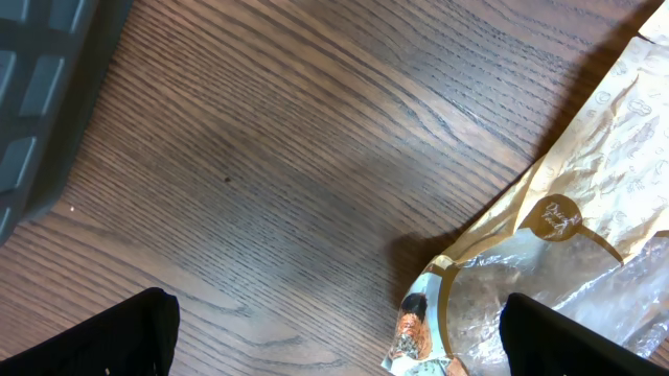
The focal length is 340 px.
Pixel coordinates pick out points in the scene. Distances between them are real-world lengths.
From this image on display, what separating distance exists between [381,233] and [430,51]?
0.099 metres

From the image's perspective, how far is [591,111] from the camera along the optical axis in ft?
0.559

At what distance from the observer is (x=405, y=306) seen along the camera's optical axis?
161 millimetres

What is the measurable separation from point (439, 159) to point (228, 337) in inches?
6.66

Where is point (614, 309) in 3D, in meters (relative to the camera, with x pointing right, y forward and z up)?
(0.135, 0.163, -0.059)

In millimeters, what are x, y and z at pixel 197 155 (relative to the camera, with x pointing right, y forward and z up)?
(-78, 189, 19)

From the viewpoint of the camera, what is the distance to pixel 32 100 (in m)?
0.131

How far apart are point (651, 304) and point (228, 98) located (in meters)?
0.240

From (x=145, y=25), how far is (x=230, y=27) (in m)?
0.045

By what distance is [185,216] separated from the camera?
19.8cm

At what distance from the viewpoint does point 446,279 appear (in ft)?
0.557

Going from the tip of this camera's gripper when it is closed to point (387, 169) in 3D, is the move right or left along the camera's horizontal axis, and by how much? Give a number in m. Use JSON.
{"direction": "right", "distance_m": 0.028}

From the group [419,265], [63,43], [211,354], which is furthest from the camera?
[211,354]

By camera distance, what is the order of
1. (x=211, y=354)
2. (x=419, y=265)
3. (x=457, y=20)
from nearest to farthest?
(x=457, y=20), (x=419, y=265), (x=211, y=354)

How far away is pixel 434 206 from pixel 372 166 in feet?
0.133

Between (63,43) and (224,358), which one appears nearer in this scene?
(63,43)

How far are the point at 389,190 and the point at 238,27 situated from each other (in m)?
0.115

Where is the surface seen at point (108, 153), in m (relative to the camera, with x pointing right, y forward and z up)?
(-0.130, 0.192, 0.021)

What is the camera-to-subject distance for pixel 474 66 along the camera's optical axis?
16.9 cm

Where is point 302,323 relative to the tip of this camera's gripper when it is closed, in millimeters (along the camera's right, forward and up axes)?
(-20, 113, -49)

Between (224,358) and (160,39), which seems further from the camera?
(224,358)

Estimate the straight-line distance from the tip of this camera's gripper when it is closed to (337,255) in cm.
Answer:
10.2

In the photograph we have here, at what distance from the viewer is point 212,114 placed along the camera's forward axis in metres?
0.183

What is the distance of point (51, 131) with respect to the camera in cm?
16.6

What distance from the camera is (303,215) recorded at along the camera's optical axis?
0.193 metres

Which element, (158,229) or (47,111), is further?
(158,229)

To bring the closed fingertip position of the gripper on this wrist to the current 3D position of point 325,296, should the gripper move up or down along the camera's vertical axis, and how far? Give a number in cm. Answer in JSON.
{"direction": "down", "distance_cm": 3.0}
